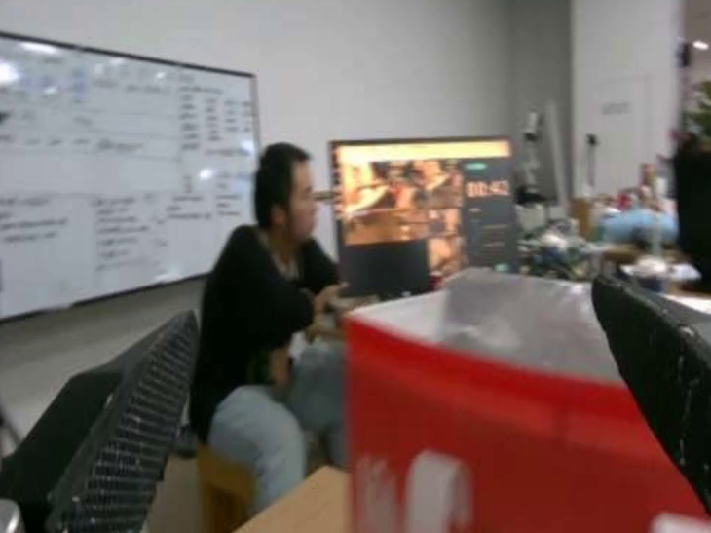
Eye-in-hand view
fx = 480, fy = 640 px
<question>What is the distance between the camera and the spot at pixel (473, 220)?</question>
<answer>1.518 meters, roughly.</answer>
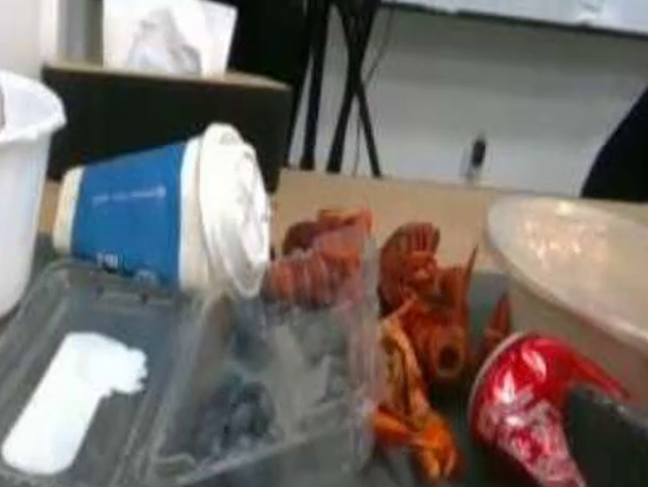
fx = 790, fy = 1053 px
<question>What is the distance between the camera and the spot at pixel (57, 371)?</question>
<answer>0.406 meters, roughly.</answer>
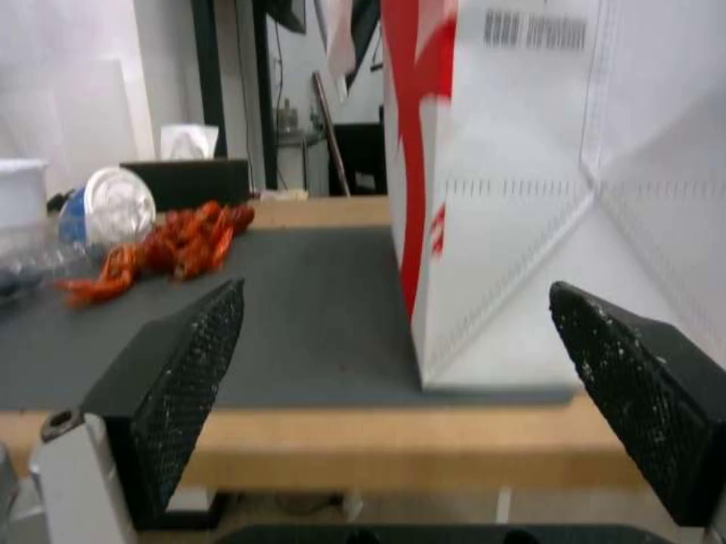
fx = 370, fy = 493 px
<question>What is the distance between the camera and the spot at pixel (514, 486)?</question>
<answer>0.199 meters, roughly.</answer>
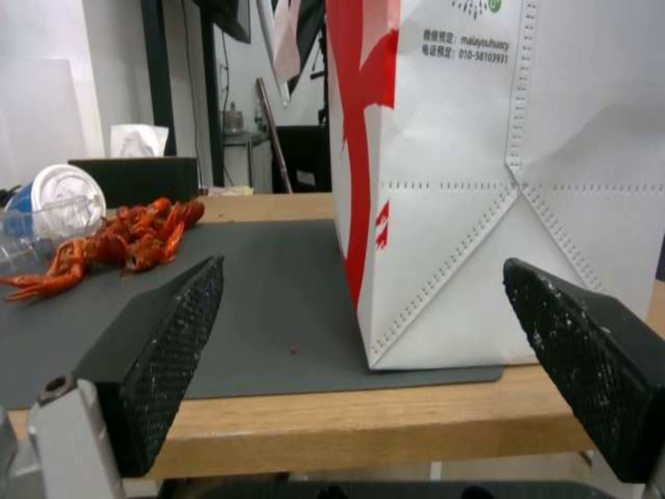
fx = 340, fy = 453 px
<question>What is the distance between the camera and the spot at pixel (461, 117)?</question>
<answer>0.195 meters, roughly.</answer>
